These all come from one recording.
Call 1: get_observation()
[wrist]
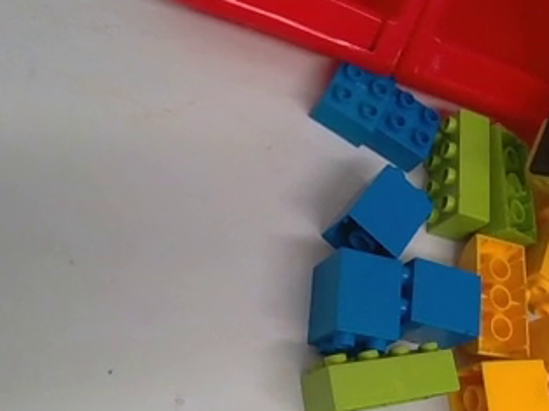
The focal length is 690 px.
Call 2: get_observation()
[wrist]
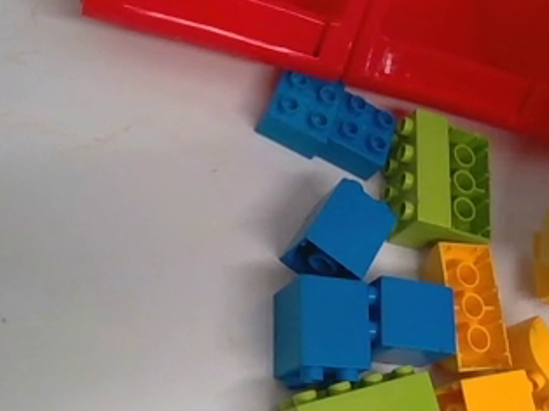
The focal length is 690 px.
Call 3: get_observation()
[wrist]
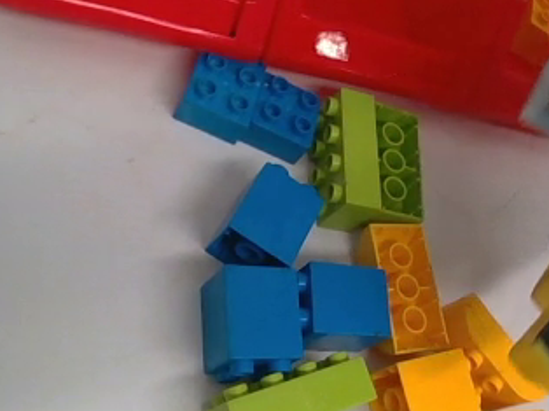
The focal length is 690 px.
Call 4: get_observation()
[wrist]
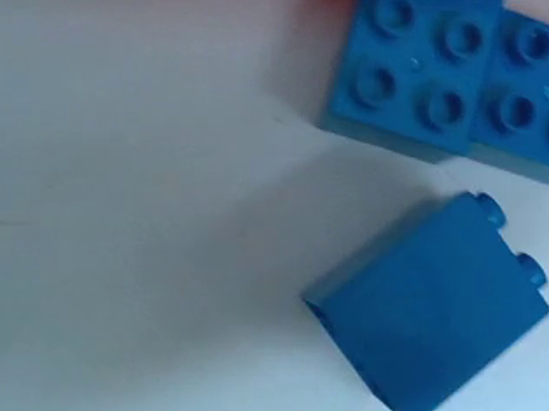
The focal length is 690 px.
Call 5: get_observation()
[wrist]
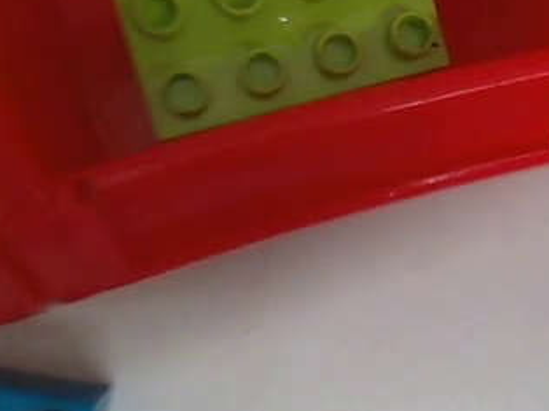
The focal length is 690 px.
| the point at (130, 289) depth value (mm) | 163 |
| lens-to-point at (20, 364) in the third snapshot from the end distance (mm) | 266 |
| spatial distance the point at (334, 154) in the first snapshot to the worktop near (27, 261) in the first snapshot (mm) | 156 |
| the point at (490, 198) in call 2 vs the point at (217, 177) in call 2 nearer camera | point at (217, 177) in call 2 |
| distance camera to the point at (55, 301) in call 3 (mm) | 280 |
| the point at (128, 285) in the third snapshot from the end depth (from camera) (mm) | 293 |
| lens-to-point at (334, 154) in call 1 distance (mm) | 361 |
